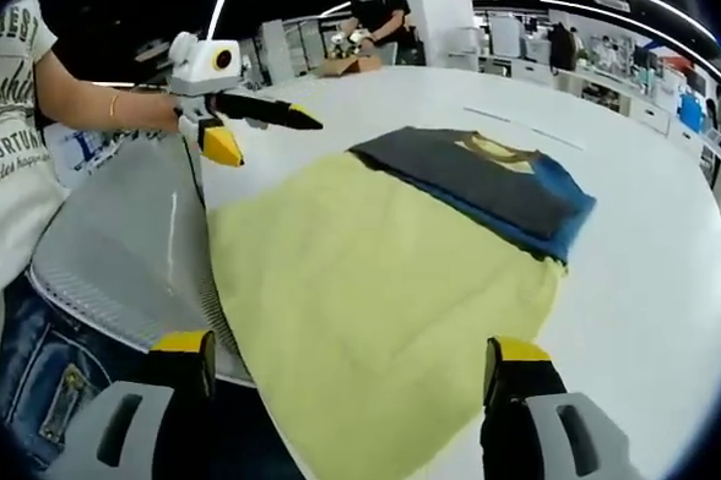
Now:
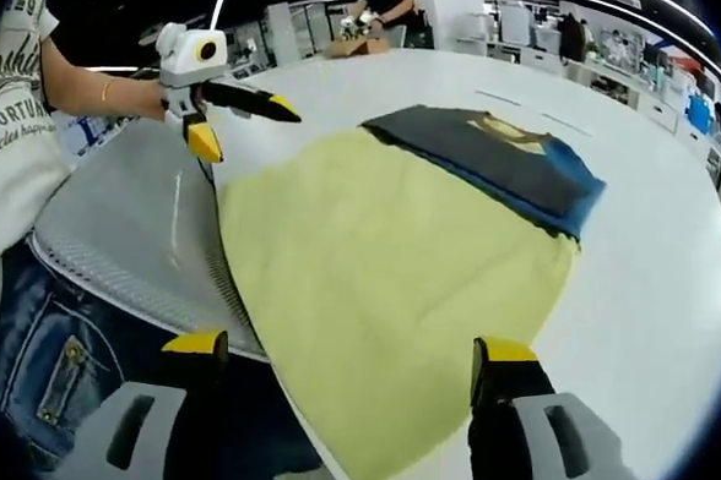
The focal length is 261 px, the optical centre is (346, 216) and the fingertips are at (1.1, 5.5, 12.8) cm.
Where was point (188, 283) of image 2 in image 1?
[180, 314]
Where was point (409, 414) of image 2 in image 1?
[393, 437]
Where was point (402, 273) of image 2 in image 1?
[387, 301]
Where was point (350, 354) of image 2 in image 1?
[334, 381]
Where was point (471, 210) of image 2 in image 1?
[456, 234]
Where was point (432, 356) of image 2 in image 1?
[416, 382]
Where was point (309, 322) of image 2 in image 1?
[294, 350]
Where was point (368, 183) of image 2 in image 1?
[354, 210]
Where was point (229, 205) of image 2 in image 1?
[219, 232]
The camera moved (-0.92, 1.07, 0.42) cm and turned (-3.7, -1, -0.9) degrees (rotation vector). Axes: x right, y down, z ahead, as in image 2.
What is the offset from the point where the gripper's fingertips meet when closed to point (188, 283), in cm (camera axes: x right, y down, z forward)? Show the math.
In image 1: (180, 314)
Lens distortion: too large to triangulate
Estimated depth ≈ 16.9 cm
Right of the camera ≈ -12.2 cm
Down from the camera ≈ 5.2 cm
From the fingertips = (right, down, depth) - fingertips = (-12.2, 5.2, 16.9) - (1.1, 5.5, 12.8) = (-13.3, -0.3, 4.1) cm
Between the fingers? no
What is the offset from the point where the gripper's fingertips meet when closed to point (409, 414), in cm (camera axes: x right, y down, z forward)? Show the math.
In image 1: (393, 437)
Lens distortion: too large to triangulate
Estimated depth ≈ 10.9 cm
Right of the camera ≈ 3.4 cm
Down from the camera ≈ 10.8 cm
From the fingertips = (right, down, depth) - fingertips = (3.4, 10.8, 10.9) - (1.1, 5.5, 12.8) = (2.3, 5.3, -1.9) cm
Between the fingers? no
